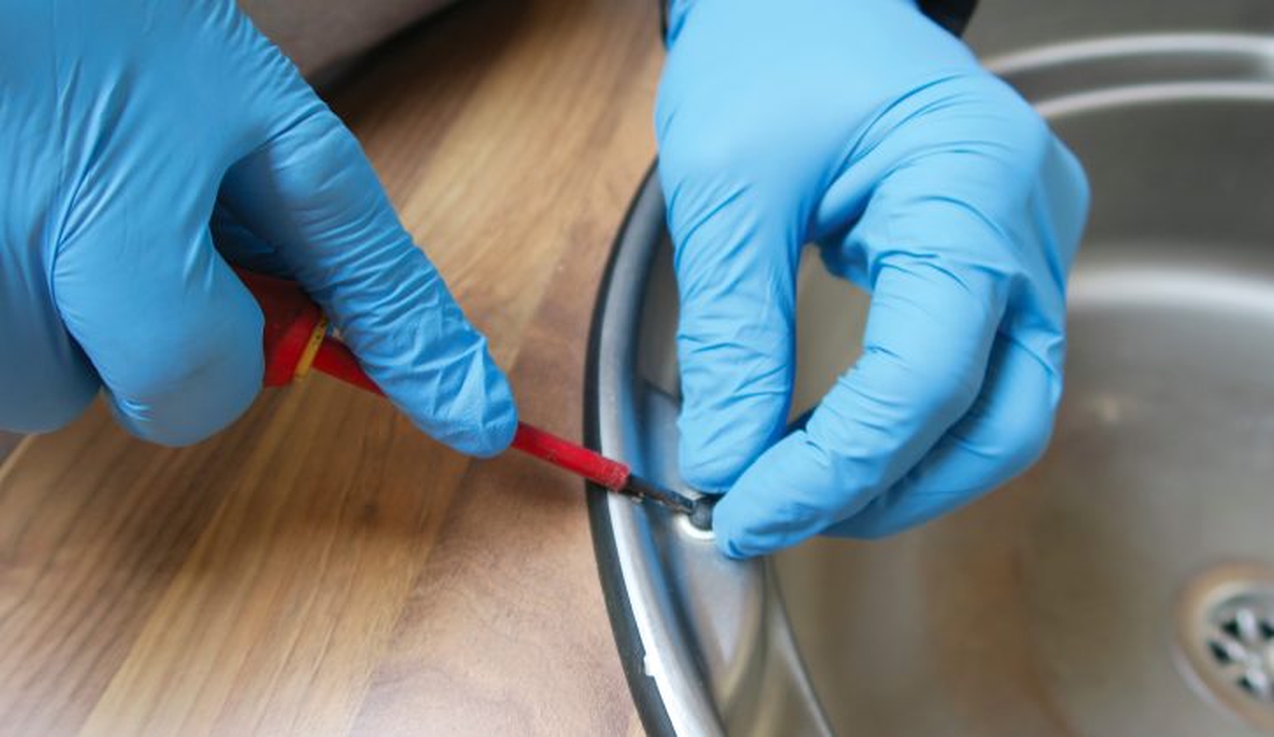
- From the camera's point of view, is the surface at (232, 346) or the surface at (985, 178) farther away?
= surface at (985, 178)
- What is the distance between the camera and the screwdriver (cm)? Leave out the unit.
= 27.1
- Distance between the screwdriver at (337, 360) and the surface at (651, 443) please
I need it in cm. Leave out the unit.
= 7.6
